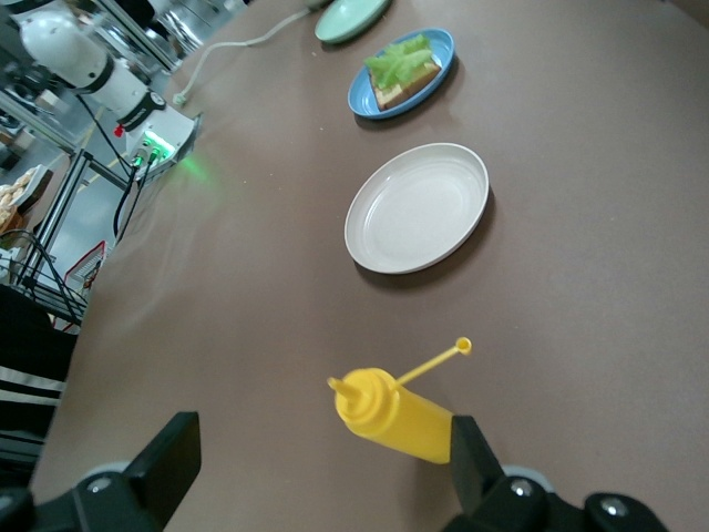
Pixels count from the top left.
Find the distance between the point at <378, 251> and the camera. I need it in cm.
55.8
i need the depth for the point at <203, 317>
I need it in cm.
70.7
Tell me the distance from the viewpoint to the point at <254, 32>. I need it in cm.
135.4
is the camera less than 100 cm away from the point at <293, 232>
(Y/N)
Y
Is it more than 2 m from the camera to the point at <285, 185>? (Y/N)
N
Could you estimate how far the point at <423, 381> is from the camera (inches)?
17.3
